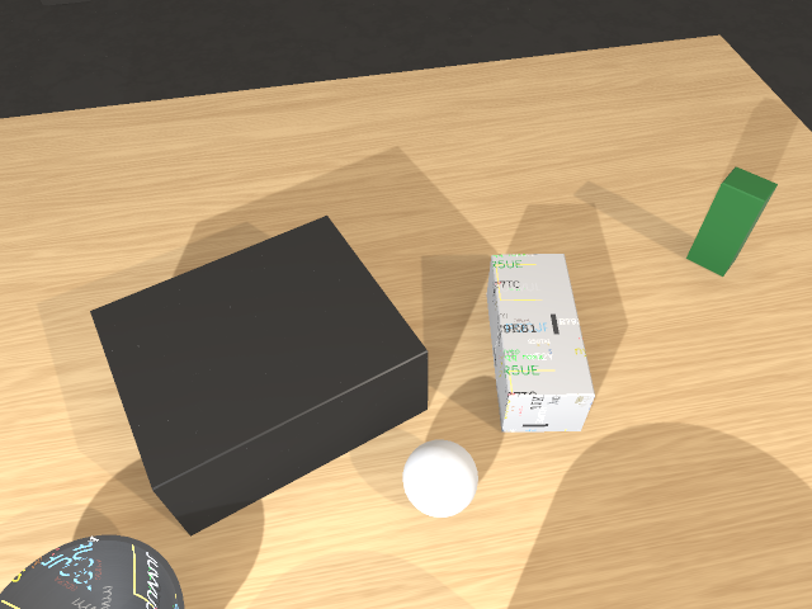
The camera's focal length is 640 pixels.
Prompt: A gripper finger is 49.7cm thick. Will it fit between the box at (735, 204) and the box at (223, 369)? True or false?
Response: false

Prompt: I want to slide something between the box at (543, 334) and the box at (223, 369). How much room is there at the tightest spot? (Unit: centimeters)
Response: 4.6

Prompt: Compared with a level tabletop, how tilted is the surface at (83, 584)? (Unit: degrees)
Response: 58

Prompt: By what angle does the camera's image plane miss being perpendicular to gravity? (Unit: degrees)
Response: 39

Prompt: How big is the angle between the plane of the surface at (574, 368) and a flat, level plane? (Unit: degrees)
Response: 0

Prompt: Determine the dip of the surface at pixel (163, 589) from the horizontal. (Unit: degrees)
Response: 61

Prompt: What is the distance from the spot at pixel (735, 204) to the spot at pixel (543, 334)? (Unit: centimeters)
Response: 16.9

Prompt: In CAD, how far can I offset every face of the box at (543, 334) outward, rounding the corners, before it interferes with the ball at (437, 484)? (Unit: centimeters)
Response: 3.5

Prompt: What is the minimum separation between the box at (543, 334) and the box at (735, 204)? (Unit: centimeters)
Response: 11.1

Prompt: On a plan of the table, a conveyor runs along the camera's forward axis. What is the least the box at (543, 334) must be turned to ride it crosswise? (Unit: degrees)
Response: 90

